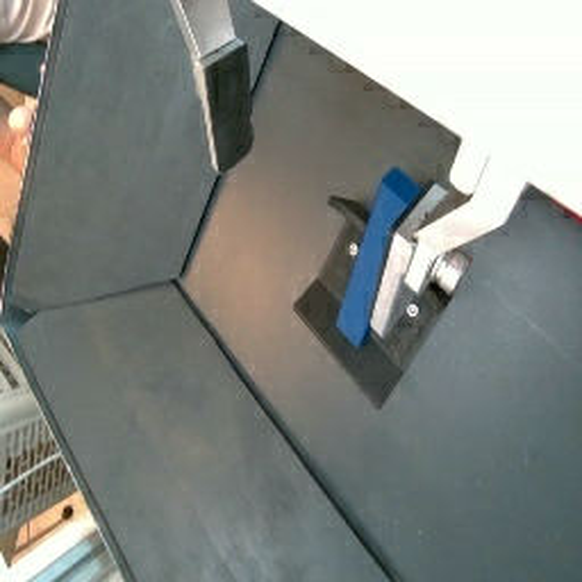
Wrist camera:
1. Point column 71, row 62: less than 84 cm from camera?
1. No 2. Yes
2. Yes
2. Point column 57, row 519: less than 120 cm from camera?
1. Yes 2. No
2. No
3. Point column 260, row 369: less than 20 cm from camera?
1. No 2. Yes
1. No
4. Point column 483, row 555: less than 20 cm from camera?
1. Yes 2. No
2. No
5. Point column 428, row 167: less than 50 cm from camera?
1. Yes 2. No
1. Yes
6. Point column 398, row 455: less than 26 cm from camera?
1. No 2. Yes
1. No
